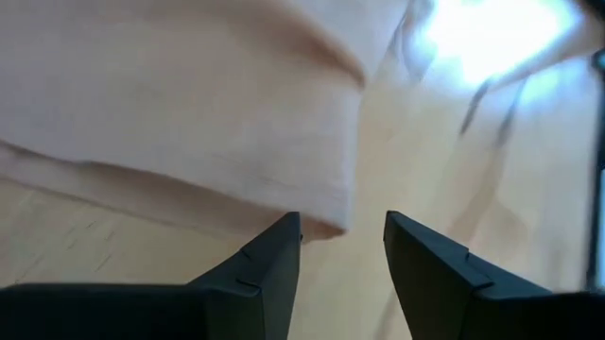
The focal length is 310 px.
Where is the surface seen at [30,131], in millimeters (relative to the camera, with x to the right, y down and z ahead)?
(-100, -15, 110)

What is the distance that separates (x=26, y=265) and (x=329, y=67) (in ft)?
0.521

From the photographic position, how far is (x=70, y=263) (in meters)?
0.104

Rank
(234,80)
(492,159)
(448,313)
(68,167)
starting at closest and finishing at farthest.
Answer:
(448,313) → (68,167) → (234,80) → (492,159)

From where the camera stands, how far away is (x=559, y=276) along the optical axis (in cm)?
21.4

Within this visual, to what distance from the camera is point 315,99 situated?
165 millimetres

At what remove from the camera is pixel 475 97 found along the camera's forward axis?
235 millimetres

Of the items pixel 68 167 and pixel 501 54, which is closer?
pixel 68 167

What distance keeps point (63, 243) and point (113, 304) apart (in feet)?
0.302

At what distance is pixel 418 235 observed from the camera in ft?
0.269

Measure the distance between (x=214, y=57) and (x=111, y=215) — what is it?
3.41 inches

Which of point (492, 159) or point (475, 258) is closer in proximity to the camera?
point (475, 258)

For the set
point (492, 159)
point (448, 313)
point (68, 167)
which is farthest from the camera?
point (492, 159)

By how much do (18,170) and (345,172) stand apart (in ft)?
0.434

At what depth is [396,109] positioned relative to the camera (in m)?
0.194

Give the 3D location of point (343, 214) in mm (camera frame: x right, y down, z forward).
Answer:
(19, 21, 151)

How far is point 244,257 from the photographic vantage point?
0.071 meters

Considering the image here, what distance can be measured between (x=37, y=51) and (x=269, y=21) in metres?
0.103

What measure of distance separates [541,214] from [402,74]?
15.0cm

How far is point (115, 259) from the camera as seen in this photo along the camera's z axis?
0.360 ft

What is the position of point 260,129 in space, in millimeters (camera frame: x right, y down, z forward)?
(-21, -21, 147)

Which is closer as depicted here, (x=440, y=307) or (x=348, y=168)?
(x=440, y=307)

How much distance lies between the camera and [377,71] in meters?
0.197
